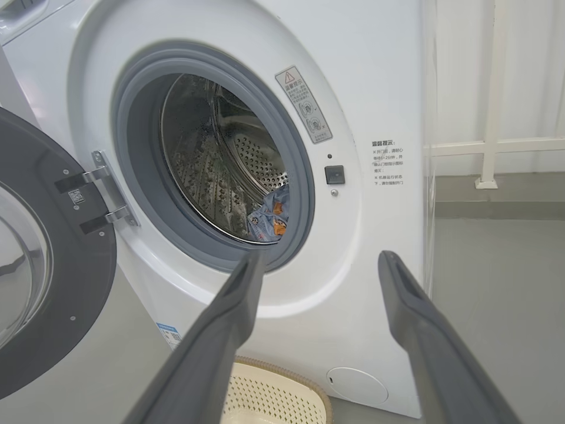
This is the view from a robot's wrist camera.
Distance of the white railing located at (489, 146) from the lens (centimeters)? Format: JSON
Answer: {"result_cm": 87.9}
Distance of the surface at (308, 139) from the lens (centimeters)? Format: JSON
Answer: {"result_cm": 31.3}
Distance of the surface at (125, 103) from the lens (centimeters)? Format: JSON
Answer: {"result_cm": 40.1}
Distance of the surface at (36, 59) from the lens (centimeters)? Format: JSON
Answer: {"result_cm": 41.2}
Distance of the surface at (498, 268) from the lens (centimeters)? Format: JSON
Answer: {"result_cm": 71.2}
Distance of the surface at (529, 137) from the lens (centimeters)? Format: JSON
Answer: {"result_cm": 84.2}
